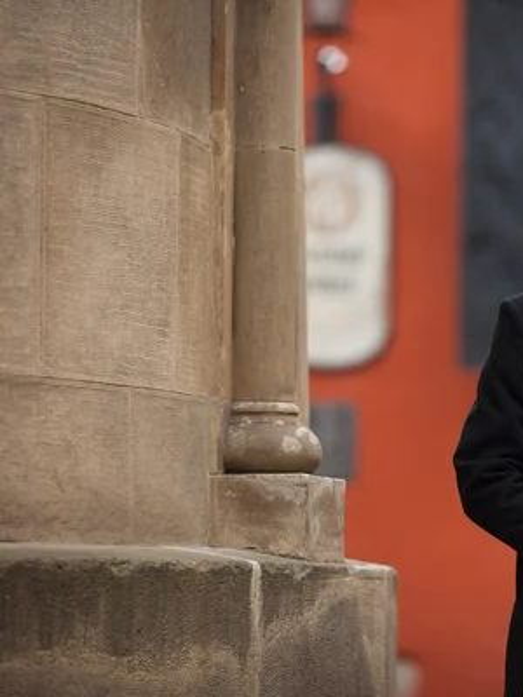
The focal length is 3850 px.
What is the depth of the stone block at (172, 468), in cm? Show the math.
Endpoints: (179, 395), (172, 543)
Physical span ≈ 35.6 cm
Span in the image = √((179 − 172)² + (543 − 395)²) = 148 px
Depth = focal length × physical span / span in the image = 3850 × 35.6 / 148 = 926.1 cm
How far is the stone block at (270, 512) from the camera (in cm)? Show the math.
Endpoints: (213, 517), (344, 517)
Physical span ≈ 33.5 cm
Span in the image = 344 − 213 = 131 px
Depth = focal length × physical span / span in the image = 3850 × 33.5 / 131 = 984.5 cm
